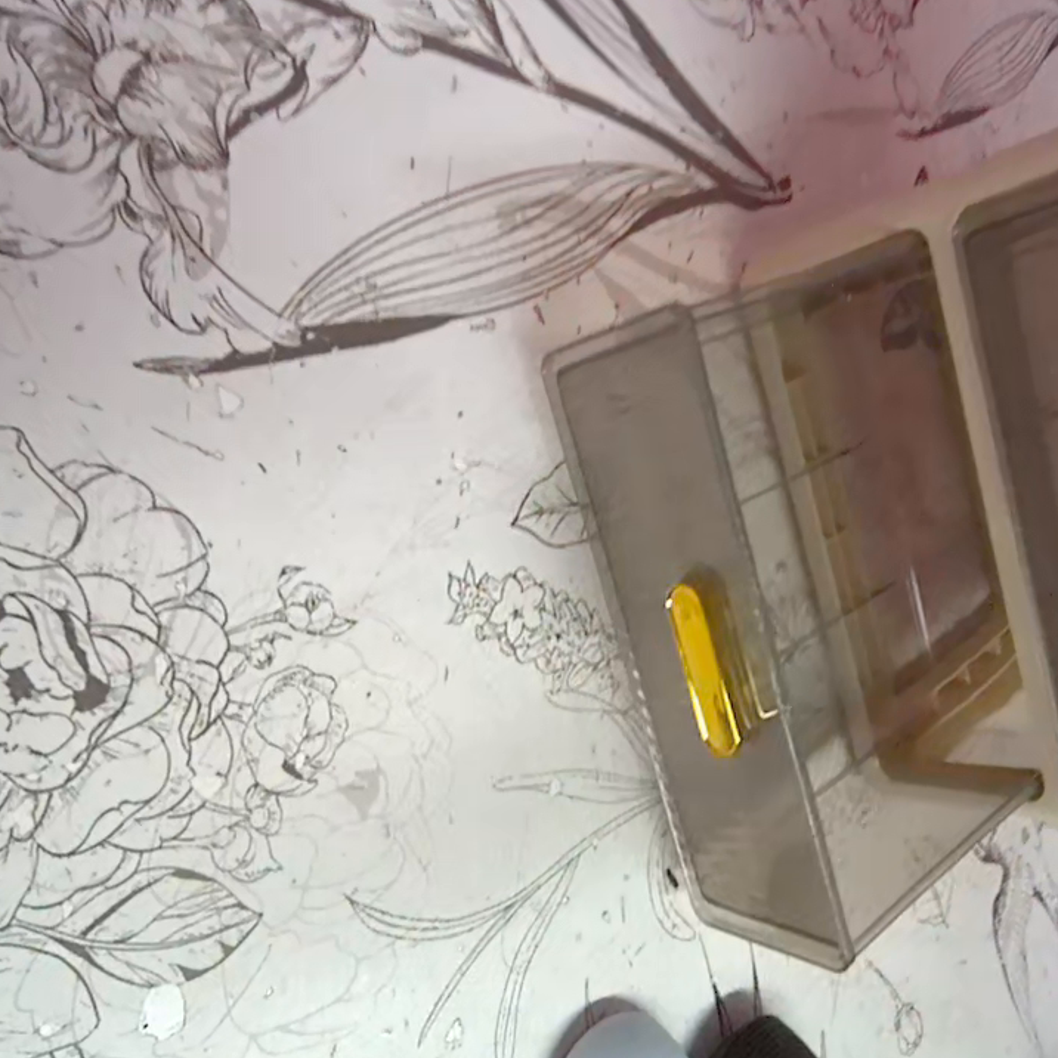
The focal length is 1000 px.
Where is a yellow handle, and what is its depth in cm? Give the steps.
Pixel: (705, 636)
Edges: (690, 576), (734, 756)
Span in the image = sqrt((734 - 690)^2 + (756 - 576)^2) = 185 px
Real span ≈ 5.2 cm
Distance from the camera = focal length * real span / span in the image = 1000 * 5.2 / 185 = 28.1 cm
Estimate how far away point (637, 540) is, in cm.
30.9
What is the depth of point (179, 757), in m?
0.249
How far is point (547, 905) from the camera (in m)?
0.315
